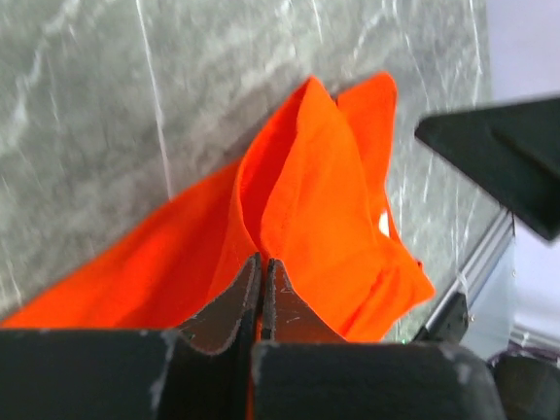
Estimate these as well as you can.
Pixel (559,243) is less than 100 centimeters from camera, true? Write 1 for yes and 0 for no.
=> 1
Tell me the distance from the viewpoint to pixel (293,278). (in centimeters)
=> 25.1 centimeters.
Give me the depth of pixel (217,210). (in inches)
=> 8.4 inches.
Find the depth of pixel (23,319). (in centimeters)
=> 15.9 centimeters.
